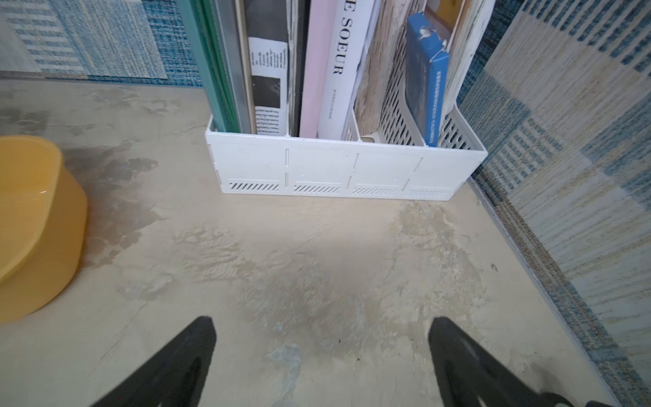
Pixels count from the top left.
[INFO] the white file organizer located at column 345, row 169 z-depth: 28.4 cm
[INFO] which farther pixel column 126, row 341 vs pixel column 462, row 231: Pixel column 462, row 231
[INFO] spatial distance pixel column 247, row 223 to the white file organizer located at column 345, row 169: 13.6 cm
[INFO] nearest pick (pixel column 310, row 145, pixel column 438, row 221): Pixel column 310, row 145
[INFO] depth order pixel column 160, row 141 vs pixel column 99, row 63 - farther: Pixel column 99, row 63
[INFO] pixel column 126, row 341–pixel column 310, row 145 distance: 23.9 cm
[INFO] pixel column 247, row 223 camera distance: 28.3 cm
